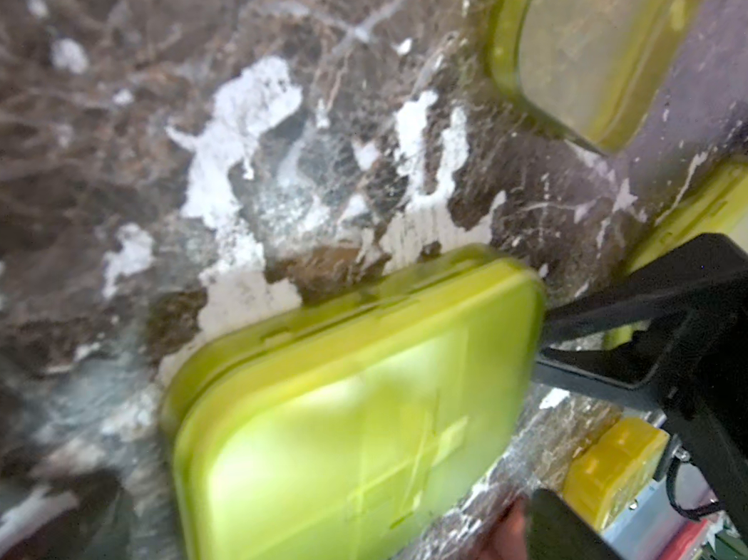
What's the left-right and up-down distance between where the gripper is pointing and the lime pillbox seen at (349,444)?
right by 4 mm, up by 11 mm

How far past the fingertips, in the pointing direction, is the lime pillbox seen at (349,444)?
6 mm

